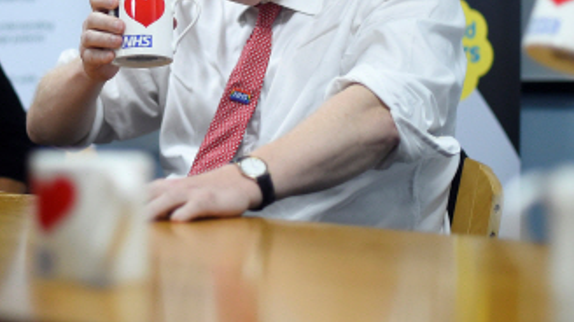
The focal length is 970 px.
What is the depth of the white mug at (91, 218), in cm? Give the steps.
Edge pixels: (92, 152), (92, 285)
Real size ≈ 11.3 cm
Size in the image = 285 - 152 = 133 px
Depth = focal length * real size / size in the image = 970 * 11.3 / 133 = 82.4 cm
